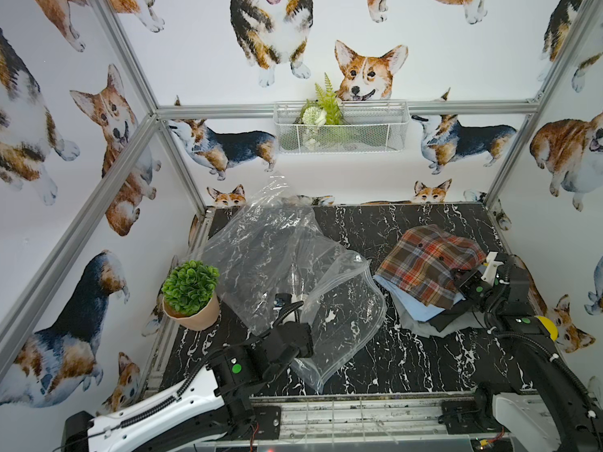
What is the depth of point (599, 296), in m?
0.776
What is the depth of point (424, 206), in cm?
124.0
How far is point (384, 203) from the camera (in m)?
1.290
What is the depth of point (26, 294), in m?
0.526
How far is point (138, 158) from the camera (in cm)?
82.9
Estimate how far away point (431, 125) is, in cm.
102.2
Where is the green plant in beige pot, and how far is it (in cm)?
(190, 300), 82.5 cm
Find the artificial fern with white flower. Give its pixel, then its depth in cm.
(326, 110), 83.3 cm
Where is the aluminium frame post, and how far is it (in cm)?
(578, 22), 78.5 cm
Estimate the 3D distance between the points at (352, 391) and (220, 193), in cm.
87.2
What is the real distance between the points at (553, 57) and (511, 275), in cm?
68.2
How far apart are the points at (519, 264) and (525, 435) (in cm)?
69.4
